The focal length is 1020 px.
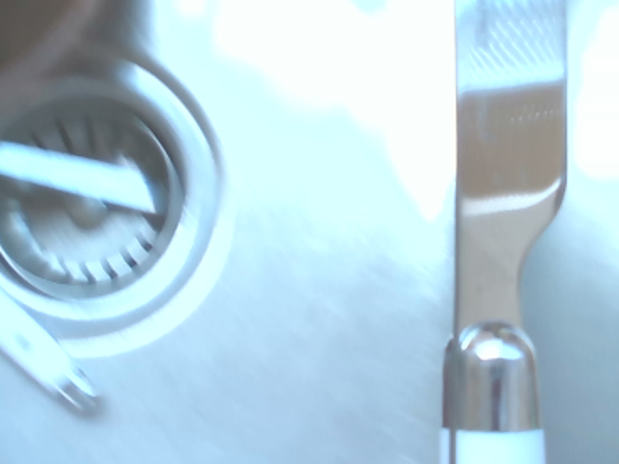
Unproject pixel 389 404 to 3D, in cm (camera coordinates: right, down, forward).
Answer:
(3.1, 6.7, 39.5)

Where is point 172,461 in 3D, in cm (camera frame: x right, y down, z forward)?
(-5.2, 8.8, 38.7)

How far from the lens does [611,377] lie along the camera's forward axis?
0.403 m

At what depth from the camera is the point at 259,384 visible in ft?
1.291

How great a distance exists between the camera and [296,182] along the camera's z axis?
0.404m

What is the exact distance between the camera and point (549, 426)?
1.311ft

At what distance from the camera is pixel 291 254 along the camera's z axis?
40.1 centimetres

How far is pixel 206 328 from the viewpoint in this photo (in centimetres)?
39.5

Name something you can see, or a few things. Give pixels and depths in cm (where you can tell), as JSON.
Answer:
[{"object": "knife", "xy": [503, 355]}, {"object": "drain", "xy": [89, 210], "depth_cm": 40.3}]

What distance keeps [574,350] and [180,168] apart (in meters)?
0.169

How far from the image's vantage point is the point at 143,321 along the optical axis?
0.393 meters

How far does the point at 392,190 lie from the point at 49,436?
0.535 ft

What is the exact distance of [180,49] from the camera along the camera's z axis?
15.86 inches

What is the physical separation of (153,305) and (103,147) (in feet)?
0.218

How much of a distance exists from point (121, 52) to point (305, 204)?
94mm
